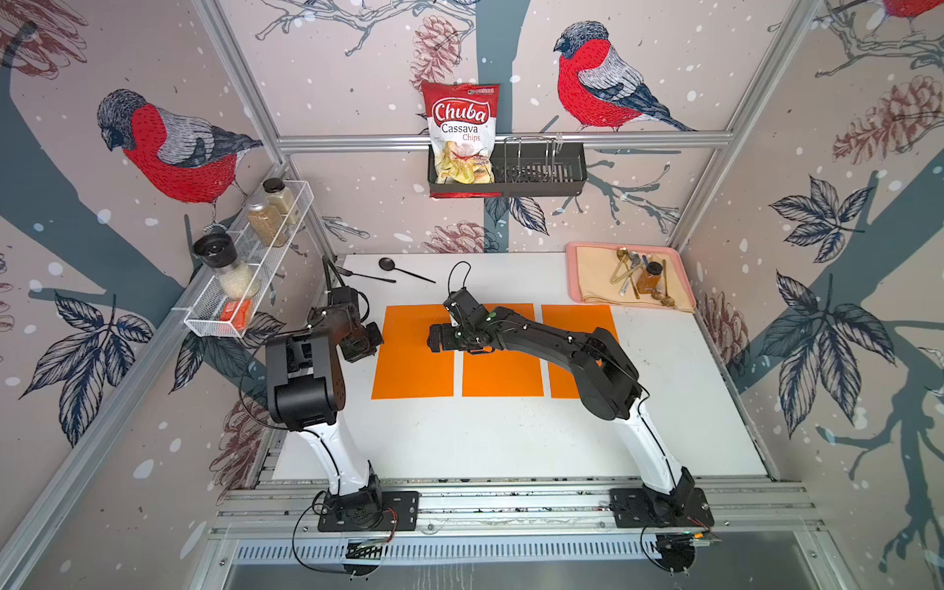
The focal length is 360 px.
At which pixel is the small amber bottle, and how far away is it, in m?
(648, 280), 1.068 m
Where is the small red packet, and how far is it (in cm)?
(235, 312), 64.4 cm
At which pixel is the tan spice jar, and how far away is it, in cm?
(279, 194), 81.5 cm
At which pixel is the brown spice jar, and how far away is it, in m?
(264, 220), 0.761 m
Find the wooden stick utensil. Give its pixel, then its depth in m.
(665, 293), 1.105 m
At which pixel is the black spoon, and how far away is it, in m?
(386, 263), 1.186 m
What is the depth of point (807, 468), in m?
0.785
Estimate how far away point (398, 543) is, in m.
0.713
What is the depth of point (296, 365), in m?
0.558
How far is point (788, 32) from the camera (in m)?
0.757
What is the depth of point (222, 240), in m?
0.659
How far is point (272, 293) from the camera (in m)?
0.963
